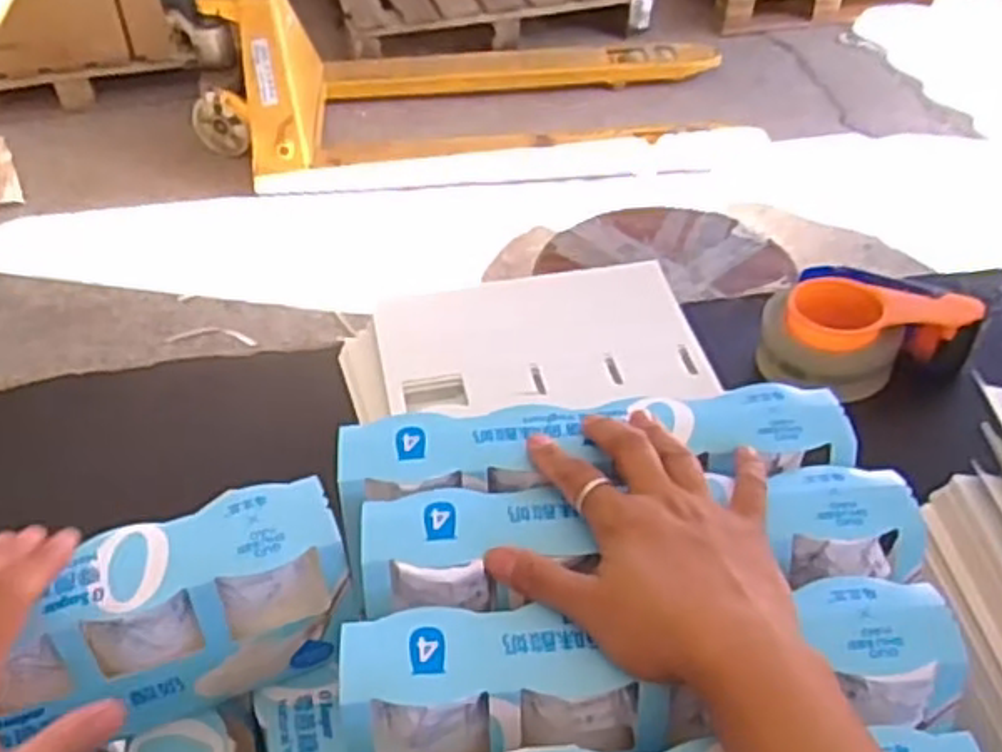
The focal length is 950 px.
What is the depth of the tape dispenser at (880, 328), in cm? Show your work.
Edges: (762, 311), (951, 349)
Physical size ≈ 16.4 cm
Apparent size = √((951 - 762)² + (349 - 311)²) = 193 px
Depth = focal length · physical size / apparent size = 950 · 16.4 / 193 = 80.7 cm
